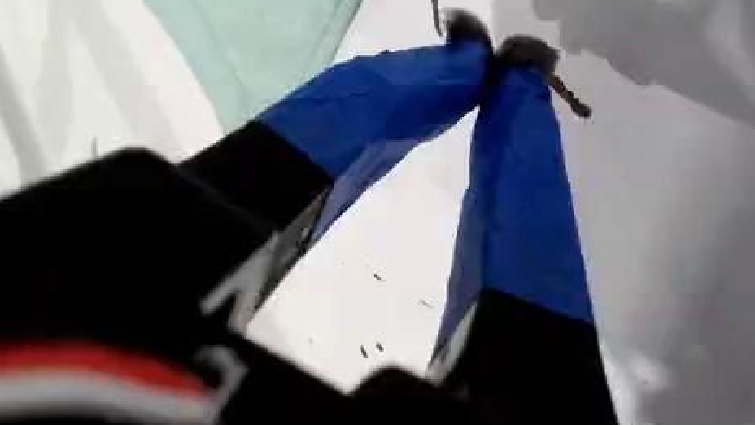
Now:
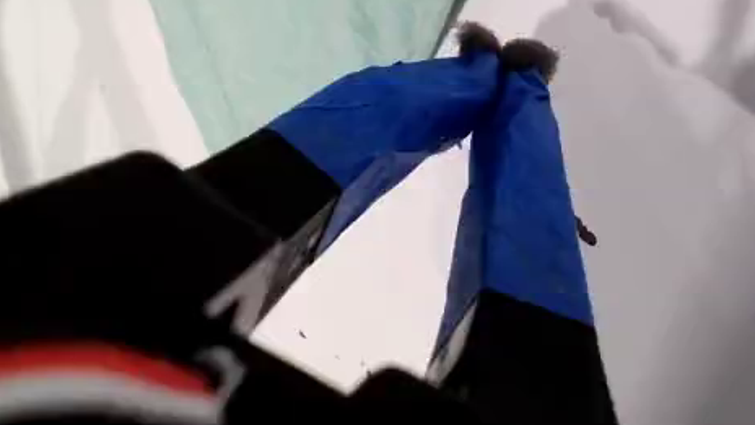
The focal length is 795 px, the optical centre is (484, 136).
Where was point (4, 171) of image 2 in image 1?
[2, 123]
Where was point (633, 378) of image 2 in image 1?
[627, 265]
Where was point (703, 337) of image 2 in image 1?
[694, 216]
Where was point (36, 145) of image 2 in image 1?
[27, 94]
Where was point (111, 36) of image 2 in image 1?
out of view
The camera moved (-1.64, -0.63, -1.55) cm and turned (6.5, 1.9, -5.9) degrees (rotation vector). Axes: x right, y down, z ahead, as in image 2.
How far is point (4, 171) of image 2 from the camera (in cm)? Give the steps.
Match in image 1: (2, 123)
Lens distortion: small
With the camera's turn undone = (2, 123) rotated by (-6.5, -1.9, 5.9) degrees = (-36, 162)
Shift in x = -36 - 4 = -40 px
Pixels from centre = -36 - 484 = -520 px
Depth = (focal length * move right - pixels from centre * move ahead) / shift = (795 * (-1.64) - (-520) * (-1.55)) / (-40) = (-1303.8 - 806) / (-40) = -2109.8 / (-40) = 52.7 cm
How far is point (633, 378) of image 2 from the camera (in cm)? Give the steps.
Match in image 1: (627, 265)
Lens distortion: small
With the camera's turn undone = (627, 265) rotated by (-6.5, -1.9, 5.9) degrees = (584, 372)
Shift in x = 584 - 633 = -49 px
Pixels from centre = 584 - 484 = 100 px
Depth = (focal length * move right - pixels from centre * move ahead) / shift = (795 * (-1.64) - 100 * (-1.55)) / (-49) = (-1303.8 - (-155)) / (-49) = -1148.8 / (-49) = 23.4 cm
